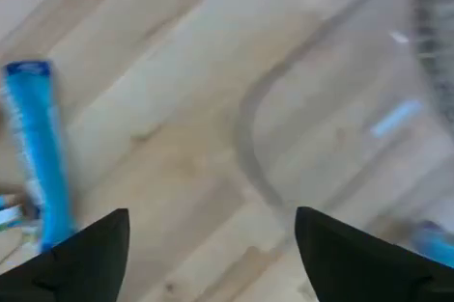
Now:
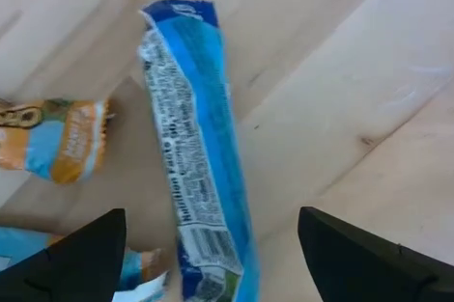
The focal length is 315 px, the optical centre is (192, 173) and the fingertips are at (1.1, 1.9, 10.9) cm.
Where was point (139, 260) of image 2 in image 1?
[4, 199]
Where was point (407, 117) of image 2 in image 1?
[157, 127]
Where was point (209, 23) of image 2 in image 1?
[40, 76]
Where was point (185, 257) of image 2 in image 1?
[34, 198]
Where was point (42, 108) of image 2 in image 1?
out of view
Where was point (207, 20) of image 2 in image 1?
[42, 74]
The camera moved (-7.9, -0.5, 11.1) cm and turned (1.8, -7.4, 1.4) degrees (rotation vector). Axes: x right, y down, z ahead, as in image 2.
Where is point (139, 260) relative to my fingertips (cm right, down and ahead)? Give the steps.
In image 1: (4, 199)
Lens distortion: small
Corrected for the turn = (4, 199) rotated by (-1.8, 7.4, -1.4) degrees = (56, 211)
Disparity in x = 56 - 139 = -83 px
Pixels from centre = 56 - 192 = -136 px
Depth = (focal length * move right - pixels from centre * move ahead) / disparity = (315 * (-7.9) - (-136) * 11.1) / (-83) = (-2488.5 - (-1509.6)) / (-83) = -978.9 / (-83) = 11.8 cm
Right of the camera = (x - centre x) * depth / focal length = (139 - 192) * 11.8 / 315 = -2.0 cm
Down from the camera = (y - centre y) * depth / focal length = (260 - 173) * 11.8 / 315 = 3.3 cm
Offset = (right, down, depth) - fingertips = (-2.0, 3.3, 11.8) - (1.1, 1.9, 10.9) = (-3.1, 1.4, 0.9) cm
Between the fingers? maybe
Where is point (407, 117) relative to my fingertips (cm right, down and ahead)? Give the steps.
In image 1: (157, 127)
Lens distortion: small
Corrected for the turn = (157, 127) rotated by (-1.8, 7.4, -1.4) degrees = (197, 138)
Disparity in x = 197 - 407 = -210 px
Pixels from centre = 197 - 192 = 5 px
Depth = (focal length * move right - pixels from centre * move ahead) / disparity = (315 * (-7.9) - 5 * 11.1) / (-210) = (-2488.5 - 55.5) / (-210) = -2544 / (-210) = 12.1 cm
Right of the camera = (x - centre x) * depth / focal length = (407 - 192) * 12.1 / 315 = 8.3 cm
Down from the camera = (y - centre y) * depth / focal length = (117 - 173) * 12.1 / 315 = -2.2 cm
Offset = (right, down, depth) - fingertips = (8.3, -2.2, 12.1) - (1.1, 1.9, 10.9) = (7.2, -4.1, 1.2) cm
Between the fingers? no
